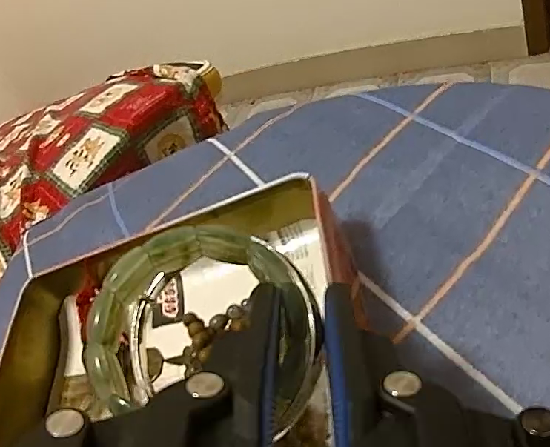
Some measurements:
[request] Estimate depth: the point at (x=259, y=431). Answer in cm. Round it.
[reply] 7 centimetres
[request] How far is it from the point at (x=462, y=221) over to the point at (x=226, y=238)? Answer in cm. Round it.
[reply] 13 centimetres
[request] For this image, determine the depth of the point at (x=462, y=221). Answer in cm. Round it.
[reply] 20 centimetres
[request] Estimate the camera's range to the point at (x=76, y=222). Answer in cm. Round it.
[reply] 35 centimetres
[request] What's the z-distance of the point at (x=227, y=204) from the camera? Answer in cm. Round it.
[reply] 22 centimetres
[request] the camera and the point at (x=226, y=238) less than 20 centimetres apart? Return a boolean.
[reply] true
